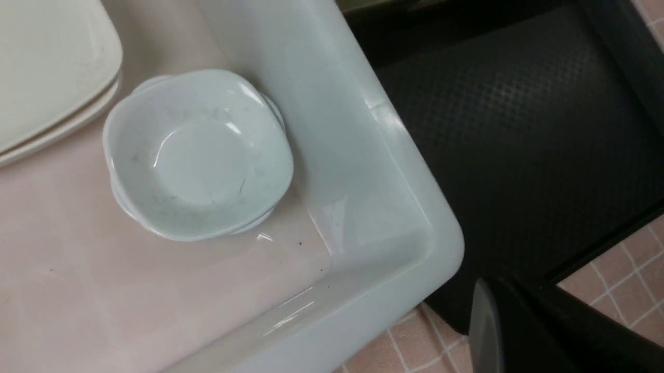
How much farther from the camera is the spot at pixel <472, 119> than the dish @ <196, 156>? Roughly is fine.

~11 centimeters

Depth to the spot at pixel <304, 180>, please. Roughly is fine.

~40 centimeters

what is distance of the spot at pixel <604, 23> to the camera
Roughly is fine.

~58 centimeters

Which is the more distant of the spot at pixel <611, 276> and the spot at pixel <379, 89>?

the spot at pixel <611, 276>

i need the depth for the spot at pixel <521, 106>
Roughly is fine.

~51 centimeters

Report the point-to-point distance between the dish @ <196, 156> and the spot at pixel <304, 180>. Roughly is fine.

~9 centimeters

